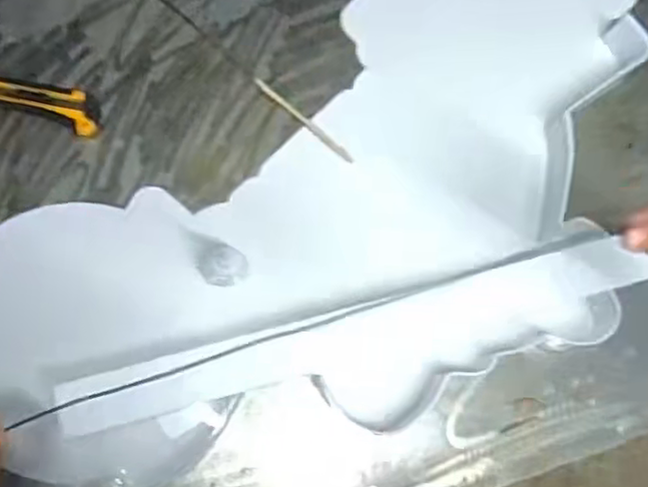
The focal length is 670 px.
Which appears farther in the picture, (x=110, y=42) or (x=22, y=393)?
(x=110, y=42)

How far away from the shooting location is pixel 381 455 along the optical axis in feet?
2.220

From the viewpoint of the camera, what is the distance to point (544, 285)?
729 mm

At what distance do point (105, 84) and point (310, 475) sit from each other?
1.540 feet

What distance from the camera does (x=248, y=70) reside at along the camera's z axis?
29.75 inches

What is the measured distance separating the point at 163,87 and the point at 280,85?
0.127 meters

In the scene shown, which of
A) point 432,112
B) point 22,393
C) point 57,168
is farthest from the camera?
point 432,112

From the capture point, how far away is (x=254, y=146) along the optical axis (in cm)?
73.7

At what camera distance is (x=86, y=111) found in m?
0.722

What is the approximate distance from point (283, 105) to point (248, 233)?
14.3 cm

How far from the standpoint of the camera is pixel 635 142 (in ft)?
2.620

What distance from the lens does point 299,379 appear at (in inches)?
26.89

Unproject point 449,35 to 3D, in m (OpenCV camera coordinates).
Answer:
(0.140, -0.229, 0.804)

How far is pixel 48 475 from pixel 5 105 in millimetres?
384

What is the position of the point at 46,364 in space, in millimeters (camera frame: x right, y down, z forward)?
(-279, 122, 650)

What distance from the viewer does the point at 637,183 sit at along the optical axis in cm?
78.6

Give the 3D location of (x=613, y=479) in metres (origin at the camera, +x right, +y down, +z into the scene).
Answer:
(0.651, 0.535, 1.483)

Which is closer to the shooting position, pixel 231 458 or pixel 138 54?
pixel 231 458

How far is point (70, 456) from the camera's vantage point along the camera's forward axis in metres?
0.636

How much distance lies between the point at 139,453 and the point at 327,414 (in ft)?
0.658

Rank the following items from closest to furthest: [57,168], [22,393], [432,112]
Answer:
[22,393], [57,168], [432,112]

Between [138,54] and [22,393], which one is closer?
[22,393]

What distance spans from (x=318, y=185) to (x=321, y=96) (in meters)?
0.096
